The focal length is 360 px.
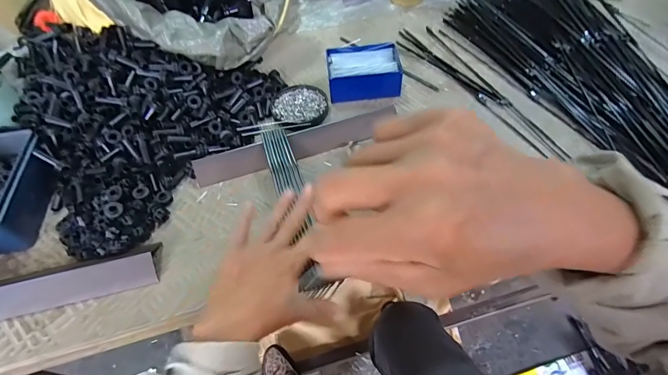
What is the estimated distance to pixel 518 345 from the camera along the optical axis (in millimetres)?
1057

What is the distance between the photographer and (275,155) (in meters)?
0.465

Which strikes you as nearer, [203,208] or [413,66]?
[203,208]

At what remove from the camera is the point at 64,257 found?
422 mm

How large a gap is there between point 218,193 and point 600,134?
508 millimetres

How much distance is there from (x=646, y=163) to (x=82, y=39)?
776mm

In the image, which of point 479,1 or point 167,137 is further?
point 479,1

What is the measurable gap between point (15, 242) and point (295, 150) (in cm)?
34.4

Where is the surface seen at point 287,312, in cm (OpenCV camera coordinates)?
(-4.0, 10.8, 31.0)

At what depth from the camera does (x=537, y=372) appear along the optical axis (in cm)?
101.9

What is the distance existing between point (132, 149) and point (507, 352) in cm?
110.8

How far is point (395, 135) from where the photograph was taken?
173 millimetres

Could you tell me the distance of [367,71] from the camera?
0.545 meters

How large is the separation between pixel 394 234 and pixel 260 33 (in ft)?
1.672

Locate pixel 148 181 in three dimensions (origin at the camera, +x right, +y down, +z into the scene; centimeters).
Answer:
(-24.2, -0.7, 46.7)

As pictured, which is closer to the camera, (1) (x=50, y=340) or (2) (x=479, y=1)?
(1) (x=50, y=340)

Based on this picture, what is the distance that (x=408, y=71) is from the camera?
59.7cm

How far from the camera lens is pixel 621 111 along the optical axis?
0.474 meters

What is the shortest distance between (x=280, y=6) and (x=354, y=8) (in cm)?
23.6

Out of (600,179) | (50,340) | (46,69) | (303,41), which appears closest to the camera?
(600,179)

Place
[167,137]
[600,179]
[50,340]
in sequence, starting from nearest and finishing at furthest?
[600,179], [50,340], [167,137]

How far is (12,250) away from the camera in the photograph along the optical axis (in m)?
0.424

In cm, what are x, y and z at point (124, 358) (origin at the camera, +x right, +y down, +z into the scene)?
(-68.7, 55.9, 117.1)
